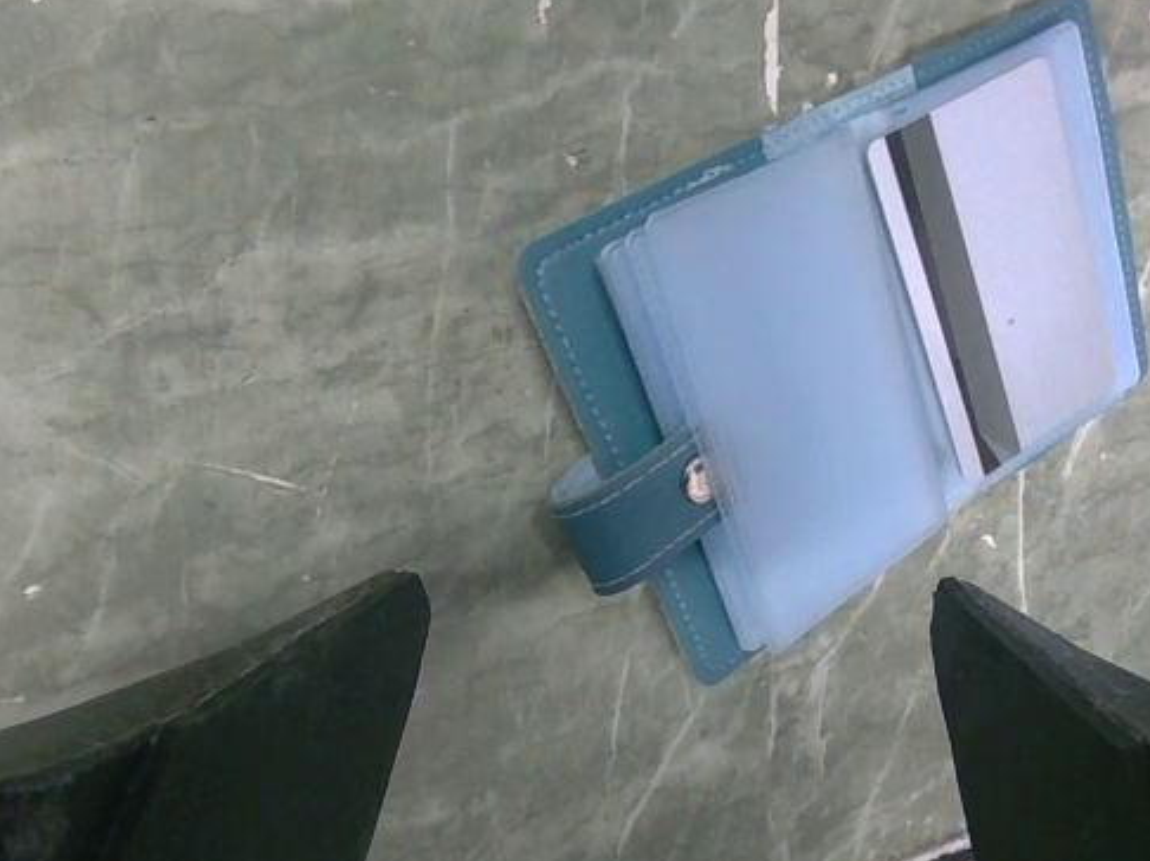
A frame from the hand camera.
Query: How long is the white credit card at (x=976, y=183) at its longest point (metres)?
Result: 0.086
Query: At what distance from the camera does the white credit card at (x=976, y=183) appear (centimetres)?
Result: 20.7
